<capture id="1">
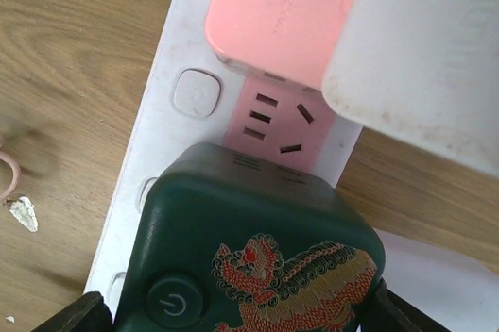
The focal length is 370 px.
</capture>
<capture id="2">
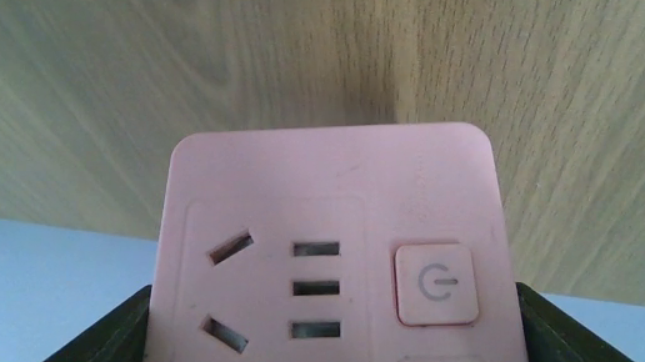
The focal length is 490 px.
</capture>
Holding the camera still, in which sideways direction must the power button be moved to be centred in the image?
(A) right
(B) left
(B)
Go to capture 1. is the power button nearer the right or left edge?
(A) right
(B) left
(B)
